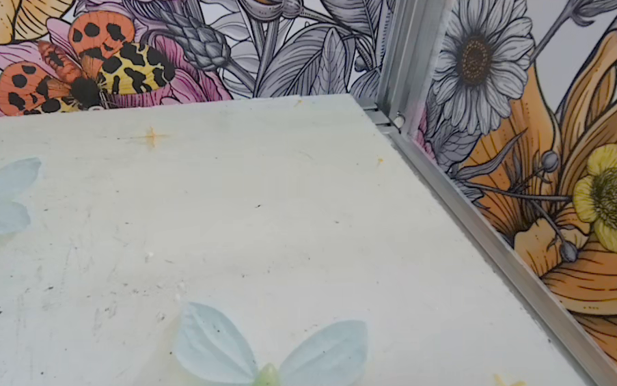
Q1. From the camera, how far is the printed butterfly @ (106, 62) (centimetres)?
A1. Around 39.8 cm

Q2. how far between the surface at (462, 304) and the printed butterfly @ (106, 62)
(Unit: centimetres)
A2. Around 33.9 cm

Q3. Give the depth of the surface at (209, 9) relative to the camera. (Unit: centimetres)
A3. Around 40.3 cm

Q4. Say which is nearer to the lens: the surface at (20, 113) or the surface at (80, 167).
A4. The surface at (80, 167)

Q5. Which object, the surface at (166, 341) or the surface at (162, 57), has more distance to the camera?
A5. The surface at (162, 57)

